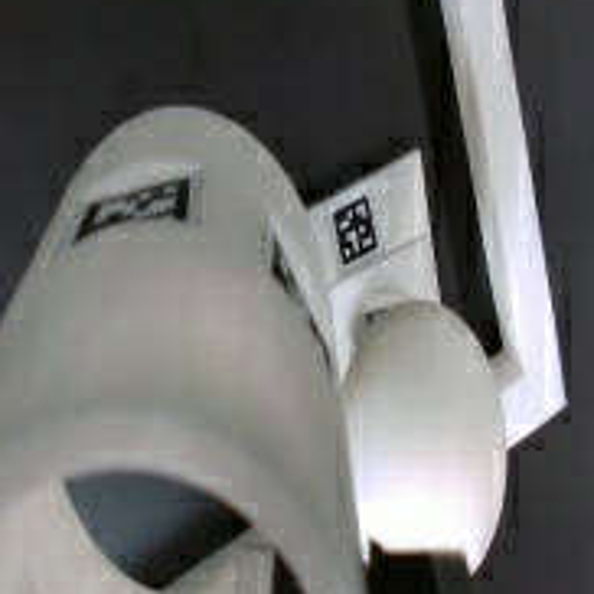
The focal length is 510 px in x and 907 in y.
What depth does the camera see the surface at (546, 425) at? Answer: 31.8 cm
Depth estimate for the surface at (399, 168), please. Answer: 28.6 cm
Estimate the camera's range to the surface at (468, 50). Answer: 26.2 cm
